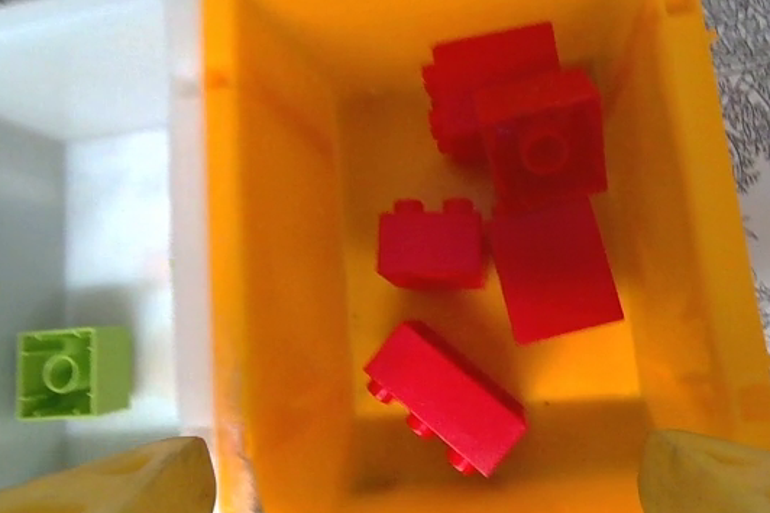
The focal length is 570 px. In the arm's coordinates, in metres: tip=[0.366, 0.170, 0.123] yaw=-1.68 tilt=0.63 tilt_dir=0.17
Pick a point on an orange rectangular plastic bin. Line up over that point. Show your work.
Orange rectangular plastic bin: at (323, 25)
Spot straight below the gripper: (474, 407)
Error right in the picture ≈ -0.037 m
Error up in the picture ≈ 0.111 m
Picture right, in the arm's axes = (cos(yaw), sin(yaw)) = (cos(-1.68), sin(-1.68)) = (-0.109, -0.994)
Picture up, in the arm's axes = (-sin(yaw), cos(yaw)) = (0.994, -0.109)
Move = error right × picture right + error up × picture up = -0.037 × (-0.109, -0.994) + 0.111 × (0.994, -0.109) = (0.114, 0.025) m
Goal = tip + move = (0.366, 0.170) + (0.114, 0.025) = (0.480, 0.195) m
Length of the move = √(0.114² + 0.025²) = 0.117 m
Lined up to begin with (within 0.02 m)? 0.117 ≥ 0.02, so no
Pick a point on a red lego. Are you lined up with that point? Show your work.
Red lego: at (455, 405)
Spot straight below the gripper: (474, 407)
Error right in the picture ≈ -0.006 m
Error up in the picture ≈ 0.000 m
Picture right, in the arm's axes = (cos(yaw), sin(yaw)) = (cos(-1.68), sin(-1.68)) = (-0.109, -0.994)
Picture up, in the arm's axes = (-sin(yaw), cos(yaw)) = (0.994, -0.109)
Move = error right × picture right + error up × picture up = -0.006 × (-0.109, -0.994) + 0.000 × (0.994, -0.109) = (0.001, 0.006) m
Goal = tip + move = (0.366, 0.170) + (0.001, 0.006) = (0.367, 0.176) m
Length of the move = √(0.001² + 0.006²) = 0.006 m
Lined up (within 0.02 m)? 0.006 < 0.02, so yes
